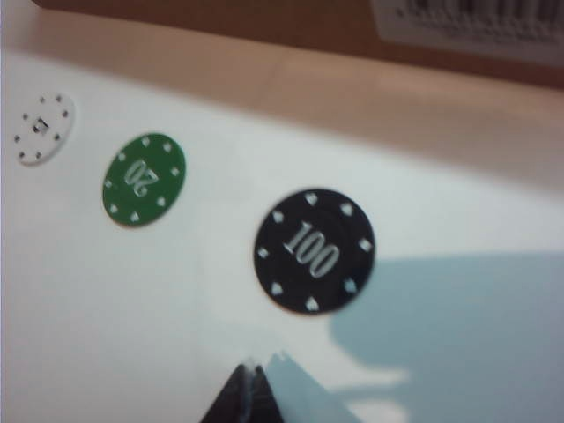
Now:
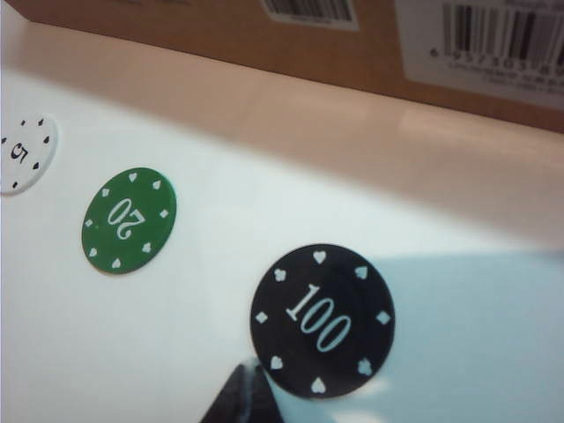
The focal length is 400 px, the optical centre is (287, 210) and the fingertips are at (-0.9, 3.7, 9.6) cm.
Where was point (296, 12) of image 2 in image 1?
out of view
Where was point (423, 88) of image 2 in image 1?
[395, 47]
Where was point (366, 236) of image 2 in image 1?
[351, 179]
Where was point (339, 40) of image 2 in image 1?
[322, 7]
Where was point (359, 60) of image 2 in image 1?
[340, 24]
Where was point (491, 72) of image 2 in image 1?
[447, 28]
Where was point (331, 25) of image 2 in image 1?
out of view
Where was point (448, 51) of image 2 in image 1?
[411, 10]
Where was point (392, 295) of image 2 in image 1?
[372, 226]
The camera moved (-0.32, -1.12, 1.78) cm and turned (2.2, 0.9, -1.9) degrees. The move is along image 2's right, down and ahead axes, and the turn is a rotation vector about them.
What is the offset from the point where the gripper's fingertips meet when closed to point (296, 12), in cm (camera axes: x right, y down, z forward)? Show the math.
Match in image 1: out of view, so can't triangulate
Depth by eye ≈ 10.5 cm
Right of the camera = (x - centre x) × depth / focal length = (296 - 287) × 10.5 / 400 = 0.2 cm
Down from the camera = (y - centre y) × depth / focal length = (12 - 210) × 10.5 / 400 = -5.2 cm
From the fingertips = (right, down, depth) - fingertips = (0.2, -5.2, 10.5) - (-0.9, 3.7, 9.6) = (1.1, -8.9, 0.9) cm
Between the fingers? no
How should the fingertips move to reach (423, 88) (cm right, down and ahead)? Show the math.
Match in image 1: (395, 47)
Lens distortion: small
With the camera's turn undone = (395, 47) rotated by (-2.2, -0.9, 1.9) degrees = (392, 69)
Disparity in x = 392 - 423 = -31 px
Pixels from centre = 392 - 287 = 105 px
Depth = (focal length × move right - pixels from centre × move ahead) / disparity = (400 × (-0.32) - 105 × 1.78) / (-31) = (-128 - 186.9) / (-31) = -314.9 / (-31) = 10.2 cm
Right of the camera = (x - centre x) × depth / focal length = (423 - 287) × 10.2 / 400 = 3.5 cm
Down from the camera = (y - centre y) × depth / focal length = (88 - 210) × 10.2 / 400 = -3.1 cm
From the fingertips = (right, down, depth) - fingertips = (3.5, -3.1, 10.2) - (-0.9, 3.7, 9.6) = (4.4, -6.8, 0.6) cm
Between the fingers? no
